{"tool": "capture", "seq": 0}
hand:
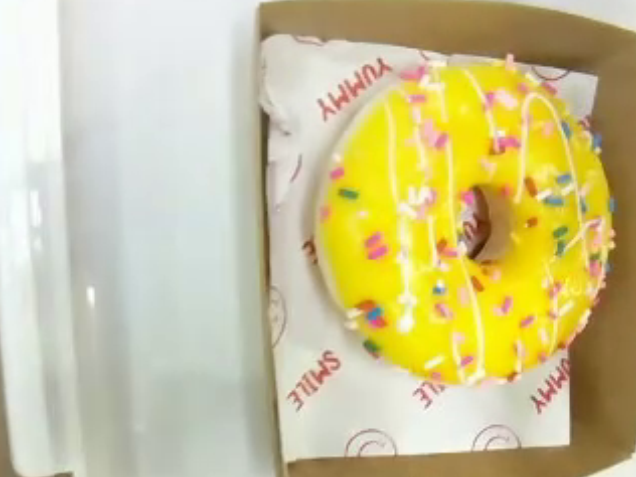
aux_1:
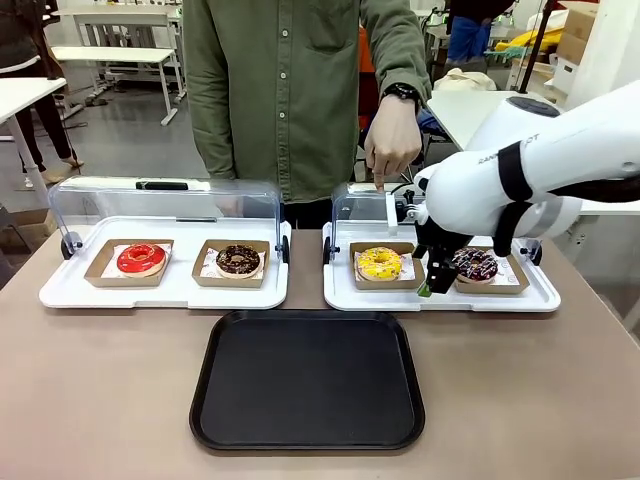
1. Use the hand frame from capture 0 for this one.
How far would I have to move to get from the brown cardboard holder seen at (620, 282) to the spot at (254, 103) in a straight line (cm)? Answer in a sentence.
Measured in 3D, the distance from the brown cardboard holder seen at (620, 282) to the spot at (254, 103) is 13.3 cm.
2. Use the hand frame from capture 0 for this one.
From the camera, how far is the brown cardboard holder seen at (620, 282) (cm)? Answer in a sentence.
The brown cardboard holder seen at (620, 282) has a depth from the camera of 22.8 cm.
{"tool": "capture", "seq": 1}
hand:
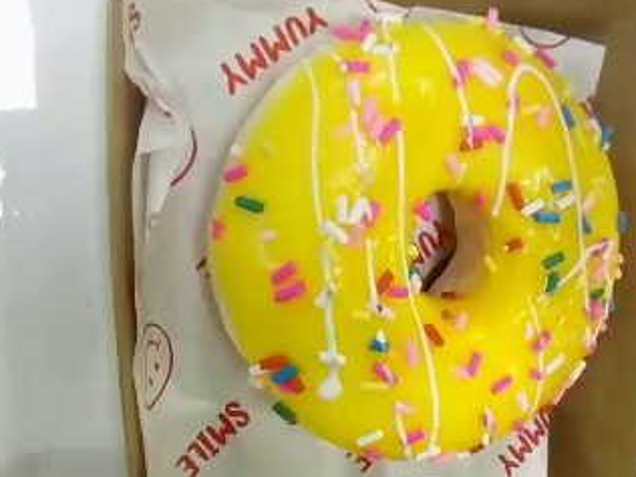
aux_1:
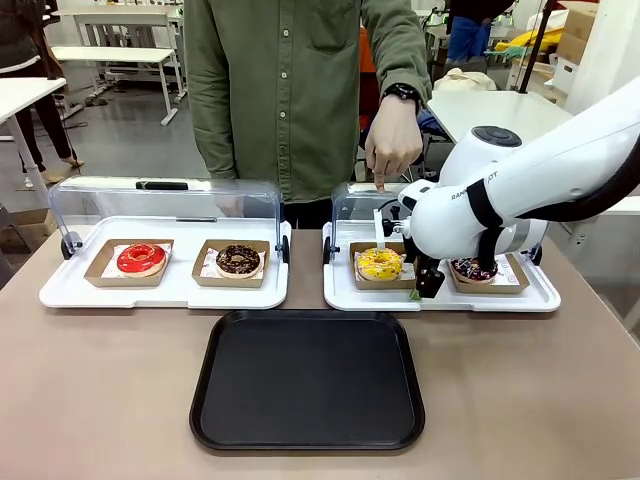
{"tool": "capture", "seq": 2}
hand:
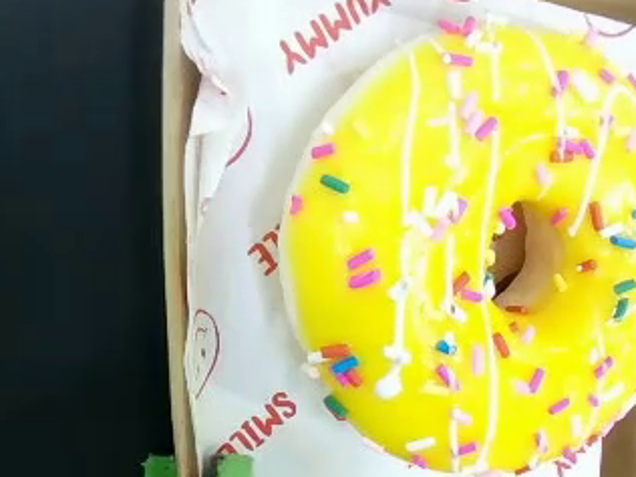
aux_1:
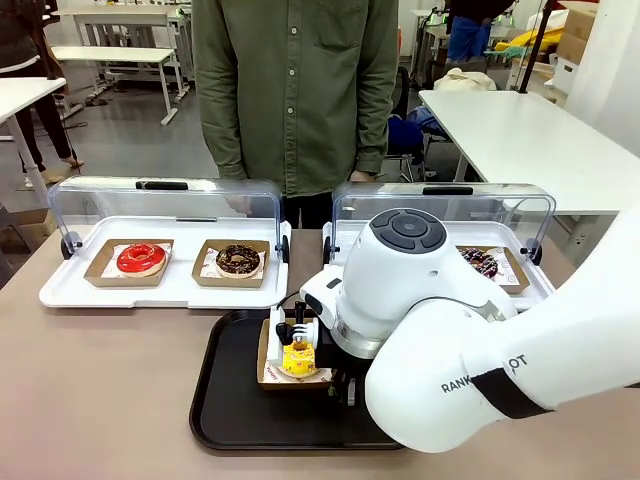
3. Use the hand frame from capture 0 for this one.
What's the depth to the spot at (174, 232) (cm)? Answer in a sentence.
The spot at (174, 232) appears at a camera distance of 20.2 cm.
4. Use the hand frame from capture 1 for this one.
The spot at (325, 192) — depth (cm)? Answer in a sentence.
The distance from the camera to the spot at (325, 192) is 12.6 cm.
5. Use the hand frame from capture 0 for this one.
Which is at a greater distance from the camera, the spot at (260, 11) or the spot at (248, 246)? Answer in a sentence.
Of the spot at (260, 11) and the spot at (248, 246), the one sitting further away is the spot at (248, 246).
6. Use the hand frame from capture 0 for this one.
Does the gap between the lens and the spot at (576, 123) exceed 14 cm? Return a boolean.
true
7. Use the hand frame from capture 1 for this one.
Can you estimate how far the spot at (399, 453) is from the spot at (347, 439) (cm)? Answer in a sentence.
The distance separating the spot at (347, 439) and the spot at (399, 453) is roughly 1.2 cm.
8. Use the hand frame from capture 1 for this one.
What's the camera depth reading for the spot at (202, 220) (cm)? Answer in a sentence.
Looking through the camera, the spot at (202, 220) is about 14.1 cm away.
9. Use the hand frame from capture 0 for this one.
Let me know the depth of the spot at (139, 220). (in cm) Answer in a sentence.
The camera's distance to the spot at (139, 220) comes out to 19.8 cm.
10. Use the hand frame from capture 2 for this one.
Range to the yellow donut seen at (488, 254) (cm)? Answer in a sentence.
The estimated depth of the yellow donut seen at (488, 254) from the camera is 13.0 cm.
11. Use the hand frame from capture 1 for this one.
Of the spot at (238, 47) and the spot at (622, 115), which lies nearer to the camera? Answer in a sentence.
Weighing the spot at (238, 47) against the spot at (622, 115) for camera distance, the nearer is the spot at (238, 47).
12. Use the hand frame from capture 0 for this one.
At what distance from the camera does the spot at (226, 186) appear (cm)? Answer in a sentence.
By my estimate, the spot at (226, 186) is 20.6 cm from the camera.
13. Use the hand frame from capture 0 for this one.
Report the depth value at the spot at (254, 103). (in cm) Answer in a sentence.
Relative to the camera, the spot at (254, 103) sits at a depth of 18.9 cm.
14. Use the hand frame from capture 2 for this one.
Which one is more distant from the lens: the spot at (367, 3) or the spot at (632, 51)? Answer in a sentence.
Between the spot at (367, 3) and the spot at (632, 51), the greater distance from the camera belongs to the spot at (632, 51).
